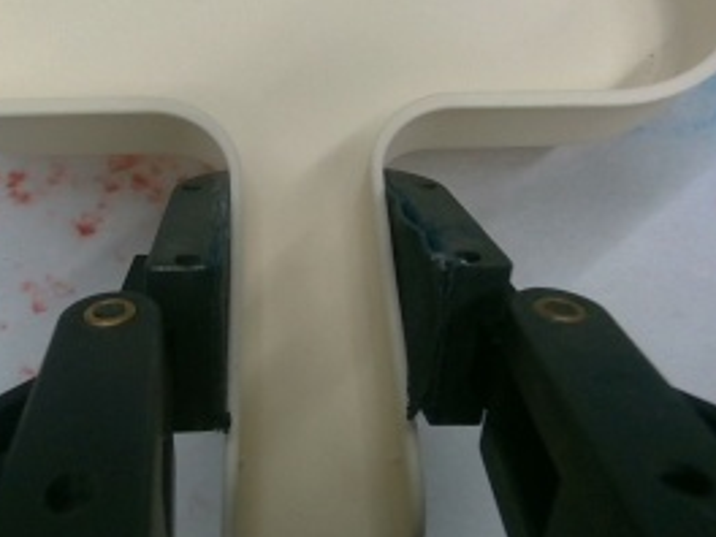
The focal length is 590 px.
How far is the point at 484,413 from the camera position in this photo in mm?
79

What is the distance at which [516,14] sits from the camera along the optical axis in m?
0.129

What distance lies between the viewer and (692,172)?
0.153m

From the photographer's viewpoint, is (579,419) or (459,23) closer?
(579,419)

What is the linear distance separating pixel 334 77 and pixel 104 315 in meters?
0.077

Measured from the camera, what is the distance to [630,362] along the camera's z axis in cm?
6.4

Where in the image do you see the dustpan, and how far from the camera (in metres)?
(296, 17), 0.123 metres

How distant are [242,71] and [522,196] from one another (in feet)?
0.237

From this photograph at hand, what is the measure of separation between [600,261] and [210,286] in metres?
0.109

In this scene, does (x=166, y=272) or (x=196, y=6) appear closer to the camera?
(x=166, y=272)

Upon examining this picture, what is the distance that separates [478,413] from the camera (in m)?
0.079

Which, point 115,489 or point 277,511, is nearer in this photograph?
point 115,489

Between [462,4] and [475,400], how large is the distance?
8.9cm

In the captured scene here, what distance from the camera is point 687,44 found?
118mm

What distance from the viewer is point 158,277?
0.209ft

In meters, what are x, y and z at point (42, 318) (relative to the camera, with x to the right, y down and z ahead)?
(-0.074, 0.012, 0.129)

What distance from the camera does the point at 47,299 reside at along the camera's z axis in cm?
13.0

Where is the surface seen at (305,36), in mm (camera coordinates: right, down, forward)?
(-11, -48, 121)
